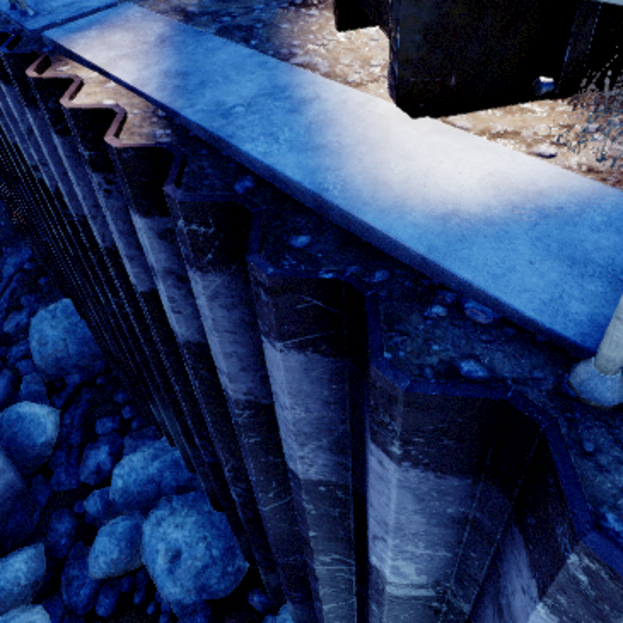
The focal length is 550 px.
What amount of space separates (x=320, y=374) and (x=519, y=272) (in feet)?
2.37

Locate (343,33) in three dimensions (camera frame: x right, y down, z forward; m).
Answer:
(0.17, -1.44, 2.67)

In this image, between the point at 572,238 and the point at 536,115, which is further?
the point at 536,115

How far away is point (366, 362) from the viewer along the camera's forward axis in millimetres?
1631

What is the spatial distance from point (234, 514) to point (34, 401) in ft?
15.4

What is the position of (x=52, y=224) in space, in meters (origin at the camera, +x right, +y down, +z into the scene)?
(-2.64, -0.89, 5.27)

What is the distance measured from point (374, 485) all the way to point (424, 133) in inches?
46.7

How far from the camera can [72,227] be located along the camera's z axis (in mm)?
4322

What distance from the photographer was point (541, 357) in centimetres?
135

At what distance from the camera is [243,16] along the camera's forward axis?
292 cm

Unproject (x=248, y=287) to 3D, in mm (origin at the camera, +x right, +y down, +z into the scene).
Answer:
(-249, -101, 2093)

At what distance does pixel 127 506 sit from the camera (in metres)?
6.90

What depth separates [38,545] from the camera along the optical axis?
7.58 meters

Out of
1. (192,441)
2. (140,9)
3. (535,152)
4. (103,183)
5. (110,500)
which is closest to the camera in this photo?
(535,152)

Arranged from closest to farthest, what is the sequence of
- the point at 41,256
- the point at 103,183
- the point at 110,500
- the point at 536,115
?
the point at 536,115 < the point at 103,183 < the point at 110,500 < the point at 41,256

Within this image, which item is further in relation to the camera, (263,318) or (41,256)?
(41,256)

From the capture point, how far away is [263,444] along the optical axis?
120 inches

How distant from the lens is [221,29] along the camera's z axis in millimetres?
2815

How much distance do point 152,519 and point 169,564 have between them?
19.7 inches

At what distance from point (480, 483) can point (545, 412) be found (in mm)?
405

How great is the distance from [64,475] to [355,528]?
21.4ft

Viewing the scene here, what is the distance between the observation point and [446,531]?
1821mm

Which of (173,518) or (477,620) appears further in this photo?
(173,518)
